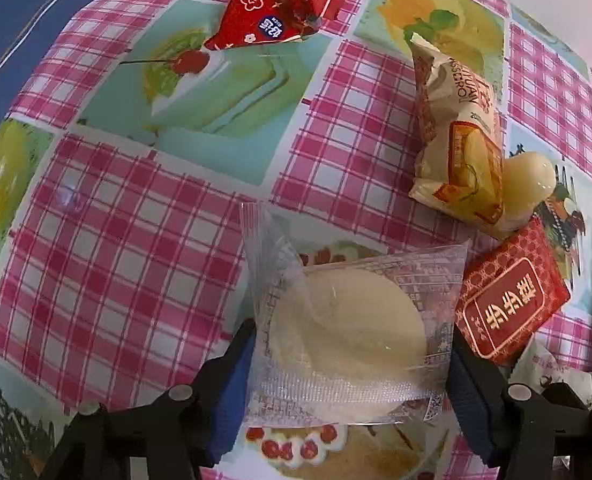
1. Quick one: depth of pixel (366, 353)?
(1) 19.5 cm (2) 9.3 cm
2
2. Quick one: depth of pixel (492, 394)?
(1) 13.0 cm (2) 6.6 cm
2
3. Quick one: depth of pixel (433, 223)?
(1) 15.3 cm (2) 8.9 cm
1
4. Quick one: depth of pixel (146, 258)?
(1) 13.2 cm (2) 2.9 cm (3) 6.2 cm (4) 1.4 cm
1
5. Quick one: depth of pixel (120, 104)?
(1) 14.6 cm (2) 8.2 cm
1
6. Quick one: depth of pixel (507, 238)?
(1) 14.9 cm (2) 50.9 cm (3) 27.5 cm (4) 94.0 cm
1
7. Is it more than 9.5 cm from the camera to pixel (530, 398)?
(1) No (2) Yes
1
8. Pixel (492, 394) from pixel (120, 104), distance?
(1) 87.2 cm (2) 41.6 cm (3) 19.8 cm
3
